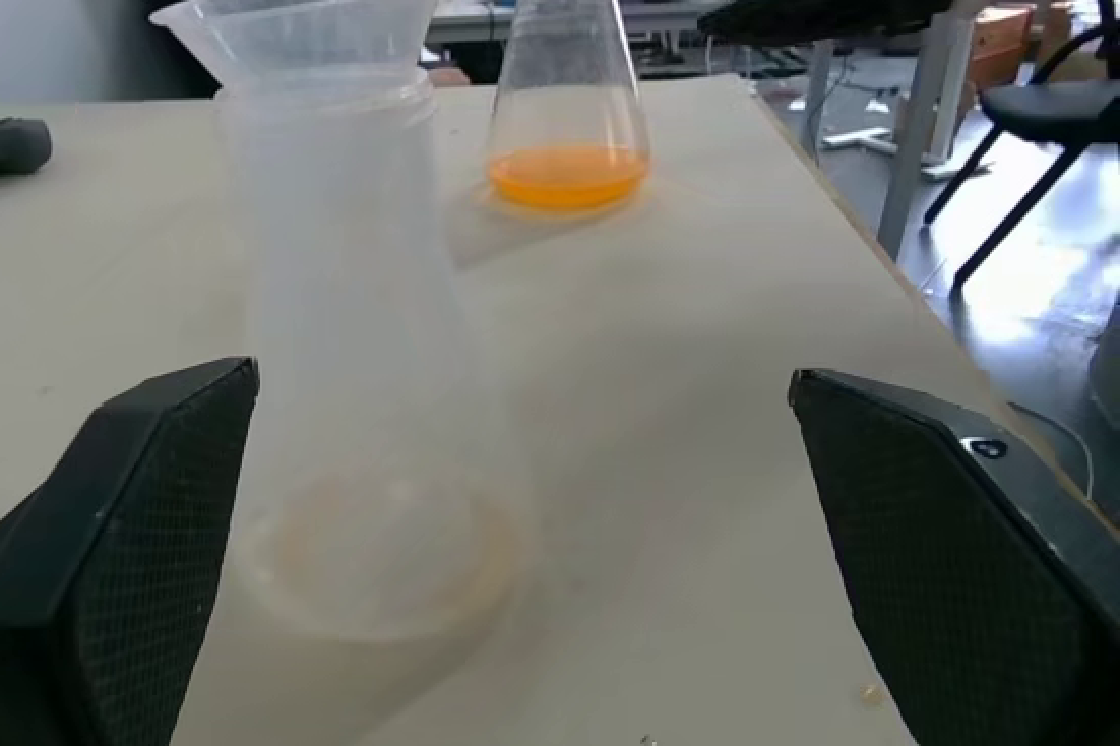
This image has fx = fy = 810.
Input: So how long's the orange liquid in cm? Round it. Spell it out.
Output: nine centimetres
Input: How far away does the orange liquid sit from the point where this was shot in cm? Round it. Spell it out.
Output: forty-three centimetres
